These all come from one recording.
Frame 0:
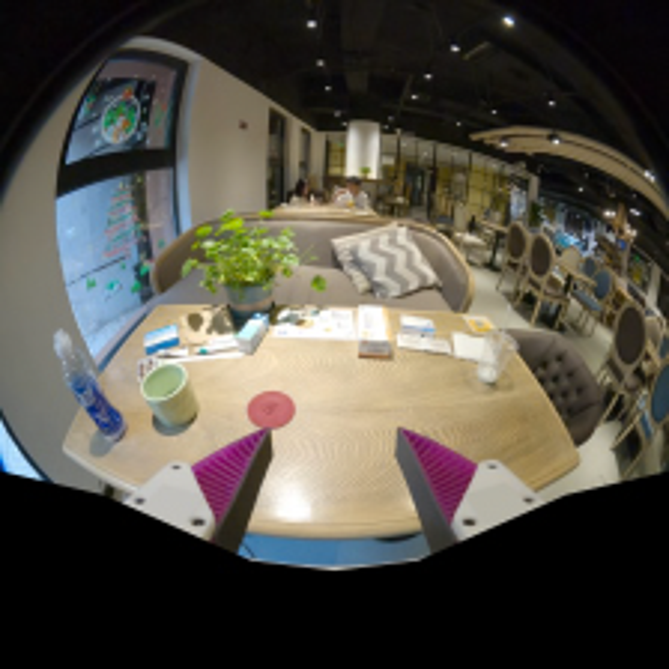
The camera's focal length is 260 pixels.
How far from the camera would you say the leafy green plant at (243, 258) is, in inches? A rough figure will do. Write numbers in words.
twenty-three inches

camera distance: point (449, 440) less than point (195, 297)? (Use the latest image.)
yep

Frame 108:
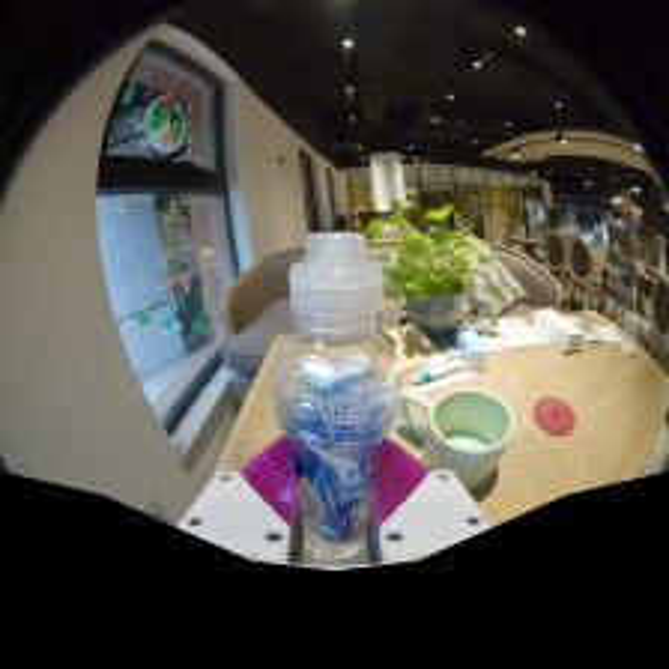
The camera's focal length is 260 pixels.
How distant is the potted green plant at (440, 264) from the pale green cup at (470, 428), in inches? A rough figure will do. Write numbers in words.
twelve inches

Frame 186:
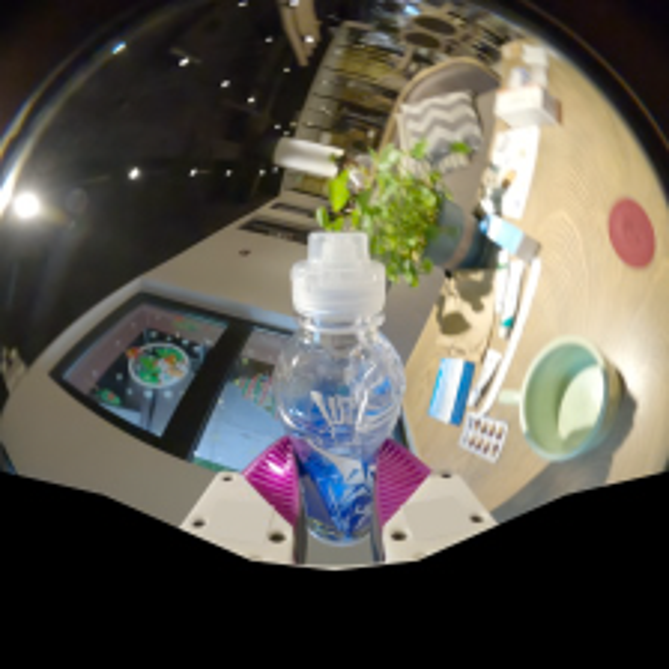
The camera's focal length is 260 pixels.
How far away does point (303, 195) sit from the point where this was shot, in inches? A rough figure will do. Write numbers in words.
two hundred twenty-two inches

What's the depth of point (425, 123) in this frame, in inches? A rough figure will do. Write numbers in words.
thirty-five inches

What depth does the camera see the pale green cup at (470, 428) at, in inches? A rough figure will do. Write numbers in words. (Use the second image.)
eleven inches

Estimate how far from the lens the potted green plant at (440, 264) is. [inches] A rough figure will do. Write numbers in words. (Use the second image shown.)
eighteen inches

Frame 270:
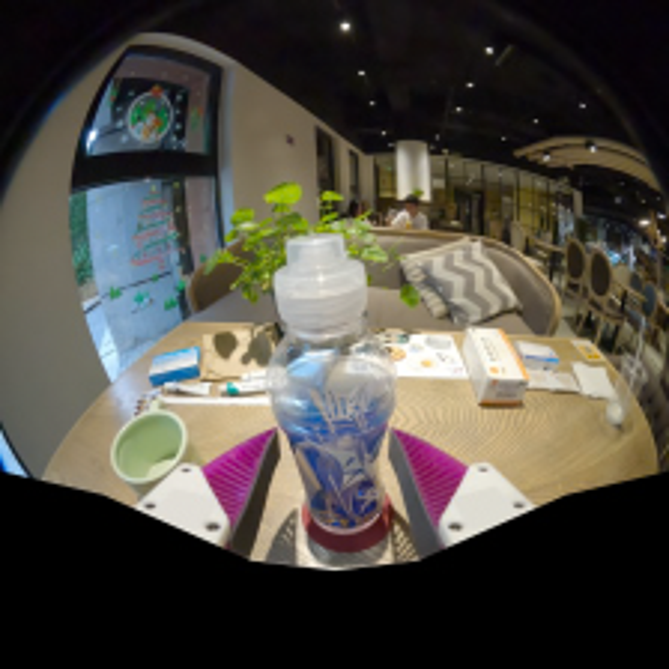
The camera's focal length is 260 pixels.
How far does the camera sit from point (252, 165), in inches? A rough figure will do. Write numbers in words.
sixty-six inches

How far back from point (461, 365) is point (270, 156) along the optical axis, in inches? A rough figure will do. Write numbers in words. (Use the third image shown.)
one hundred fifty-two inches

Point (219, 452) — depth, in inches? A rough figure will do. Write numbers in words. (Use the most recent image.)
eleven inches

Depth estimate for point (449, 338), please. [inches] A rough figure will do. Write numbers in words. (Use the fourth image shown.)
twenty inches

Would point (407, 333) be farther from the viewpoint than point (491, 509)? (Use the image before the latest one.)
yep

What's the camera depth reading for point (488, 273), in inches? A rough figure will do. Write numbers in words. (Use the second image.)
forty-nine inches

